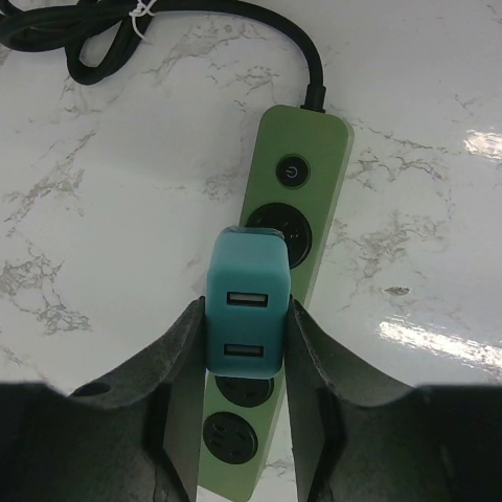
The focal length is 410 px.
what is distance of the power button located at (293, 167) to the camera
21 centimetres.
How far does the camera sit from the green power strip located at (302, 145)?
20 centimetres.
